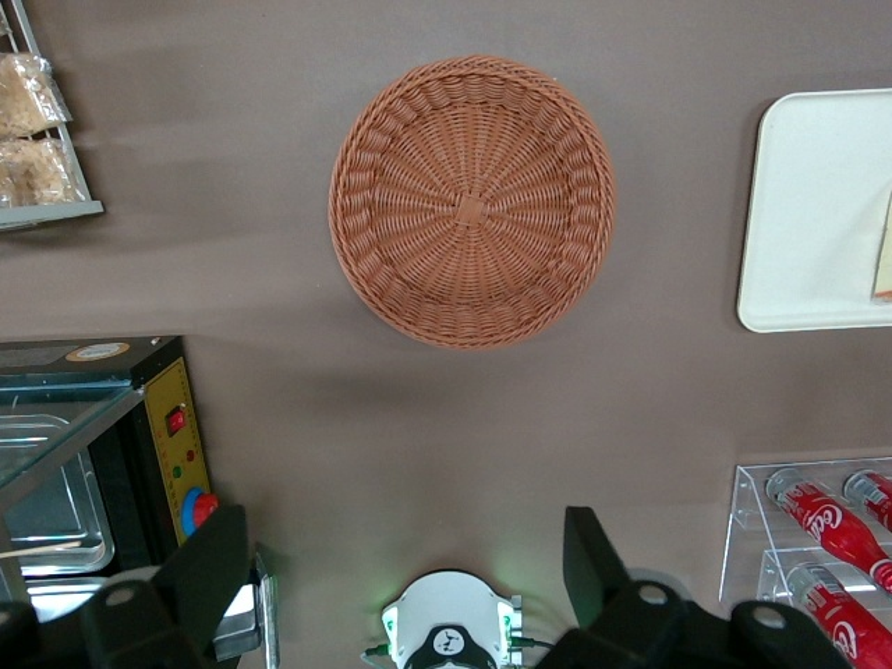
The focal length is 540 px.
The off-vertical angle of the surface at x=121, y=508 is 79 deg.
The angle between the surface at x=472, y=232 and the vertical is 89 deg.
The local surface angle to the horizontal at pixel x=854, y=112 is 1 deg.
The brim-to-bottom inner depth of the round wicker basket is 47 millimetres.
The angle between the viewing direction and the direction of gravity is 18 deg.
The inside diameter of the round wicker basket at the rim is 275 millimetres.
